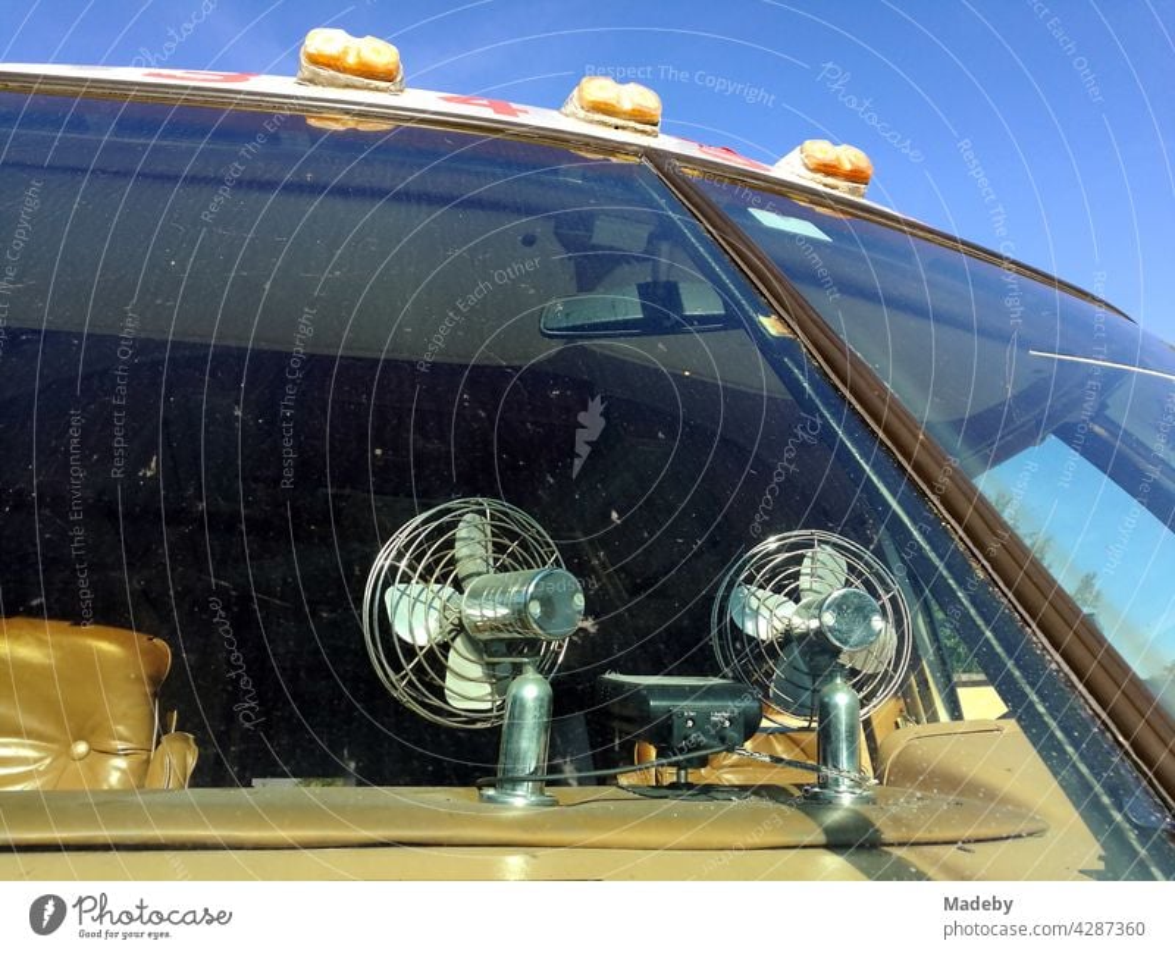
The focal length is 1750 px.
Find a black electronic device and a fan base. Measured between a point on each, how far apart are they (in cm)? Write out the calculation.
Black electronic device: at (680, 714), depth ≈ 135.0 cm
Fan base: at (517, 799), depth ≈ 118.9 cm
Offset across the image ≈ 12.5 cm
Depth offset = 135.0 - 118.9 = 16.1 cm
Distance = sqrt(offset across the image^2 + depth offset^2) = sqrt(12.5^2 + 16.1^2) = 20.4 cm
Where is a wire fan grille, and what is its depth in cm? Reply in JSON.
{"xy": [442, 588], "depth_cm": 136.6}
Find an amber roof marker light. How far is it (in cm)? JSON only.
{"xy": [350, 62], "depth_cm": 180.8}
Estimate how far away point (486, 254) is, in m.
1.695
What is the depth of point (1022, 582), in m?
1.200
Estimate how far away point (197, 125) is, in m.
1.689
